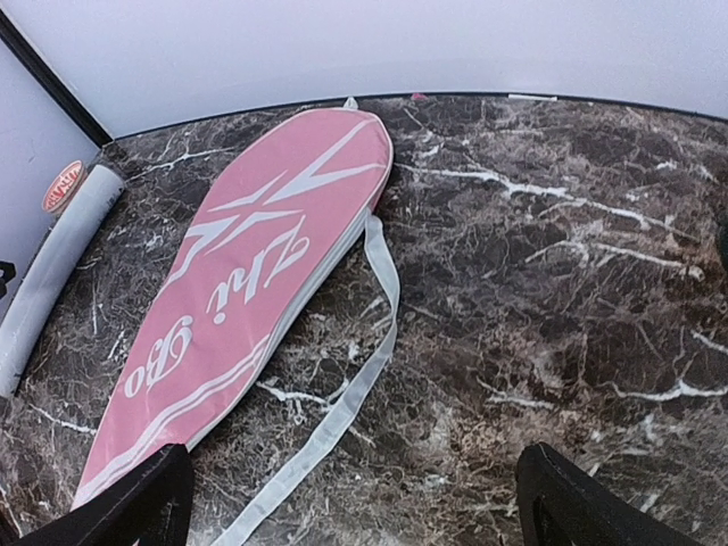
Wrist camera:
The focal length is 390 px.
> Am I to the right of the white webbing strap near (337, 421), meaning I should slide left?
yes
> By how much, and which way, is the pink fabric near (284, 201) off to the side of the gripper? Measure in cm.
left 7.1cm
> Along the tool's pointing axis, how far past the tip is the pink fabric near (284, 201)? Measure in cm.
31.9cm
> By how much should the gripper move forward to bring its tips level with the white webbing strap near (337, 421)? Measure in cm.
14.5cm
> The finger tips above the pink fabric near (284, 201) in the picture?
no
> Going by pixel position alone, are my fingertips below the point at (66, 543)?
no
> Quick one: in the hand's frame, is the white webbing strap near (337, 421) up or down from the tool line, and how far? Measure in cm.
down 13.6cm
